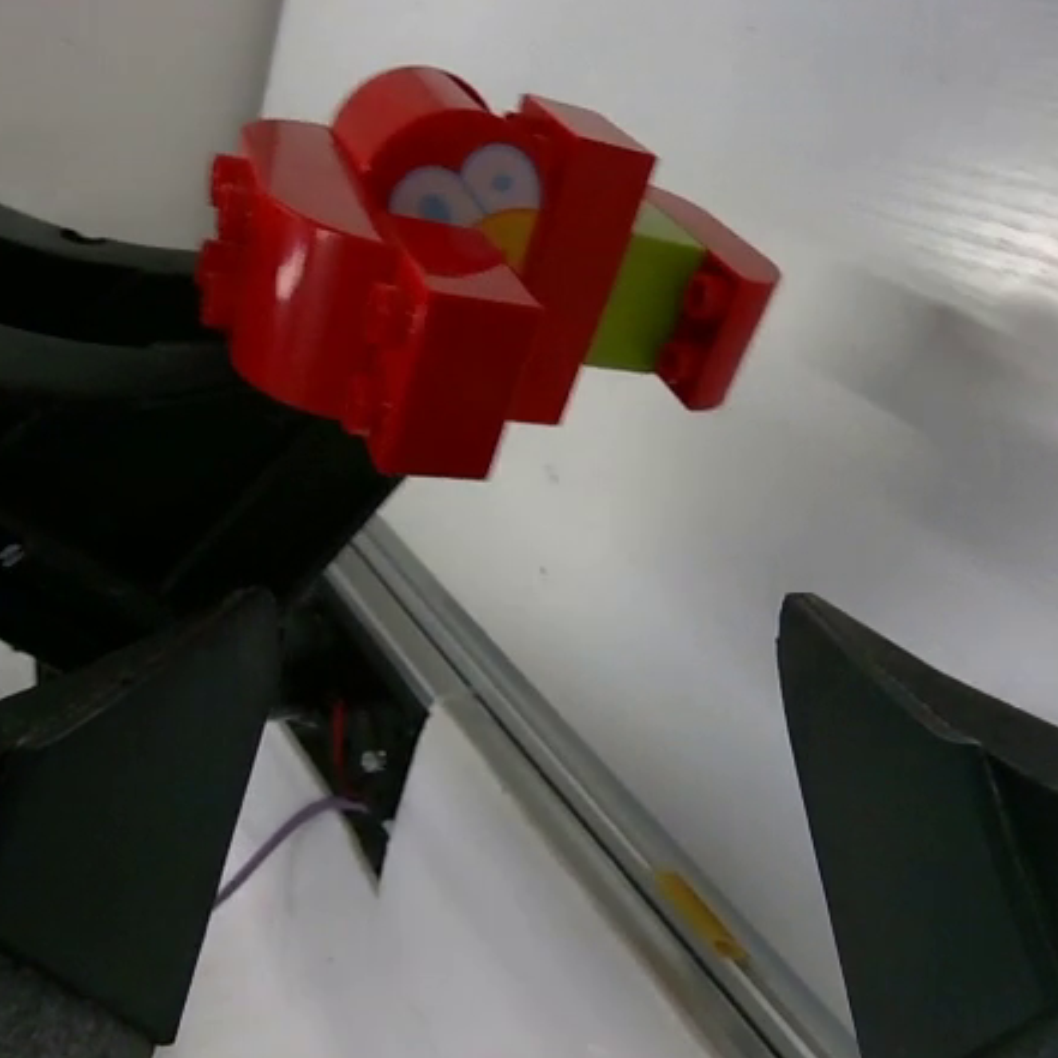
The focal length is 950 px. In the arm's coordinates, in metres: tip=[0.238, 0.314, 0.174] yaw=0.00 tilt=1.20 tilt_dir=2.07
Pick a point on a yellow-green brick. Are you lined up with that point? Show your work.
Yellow-green brick: at (660, 262)
Going straight down, the gripper lands at: (1001, 596)
Offset right in the image: about -0.017 m
Offset up in the image: about 0.071 m
Image right, in the arm's axes = (cos(yaw), sin(yaw)) = (cos(0.00), sin(0.00)) = (1.000, 0.000)
Image up, in the arm's axes = (-sin(yaw), cos(yaw)) = (0.000, 1.000)
Move = offset right * image right + offset up * image up = -0.017 * (1.000, 0.000) + 0.071 * (0.000, 1.000) = (-0.017, 0.071) m
New position = tip + move = (0.238, 0.314) + (-0.017, 0.071) = (0.221, 0.385) m
Length of the move = sqrt((-0.017)^2 + 0.071^2) = 0.073 m
Lined up (within 0.02 m)? 0.073 >= 0.02, so no
